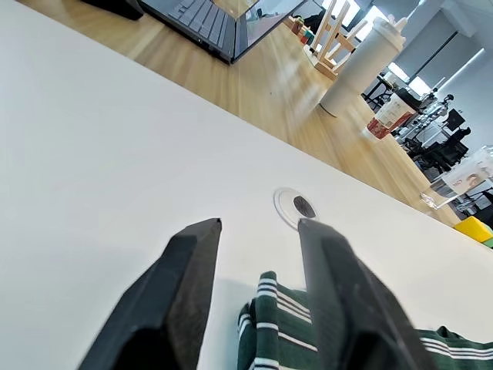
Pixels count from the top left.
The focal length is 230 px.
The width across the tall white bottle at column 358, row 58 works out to 7.6 centimetres.
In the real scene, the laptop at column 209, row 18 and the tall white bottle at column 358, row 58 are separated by 32.9 centimetres, point to point.
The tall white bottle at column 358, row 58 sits 51.1 centimetres from the camera.
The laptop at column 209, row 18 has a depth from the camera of 48.4 centimetres.
